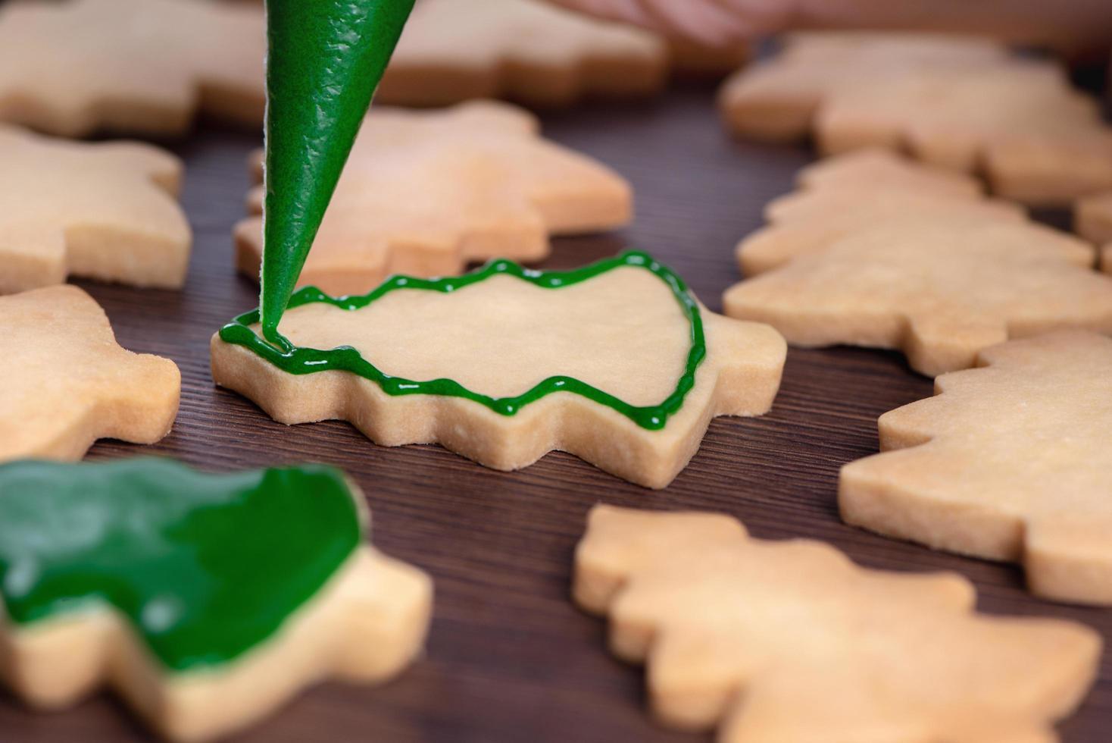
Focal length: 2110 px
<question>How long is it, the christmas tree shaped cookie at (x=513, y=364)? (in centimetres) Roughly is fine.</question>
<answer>That's around 8 cm.</answer>
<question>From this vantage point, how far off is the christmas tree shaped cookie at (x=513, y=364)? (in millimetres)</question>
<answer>It's roughly 302 mm from the lens.</answer>
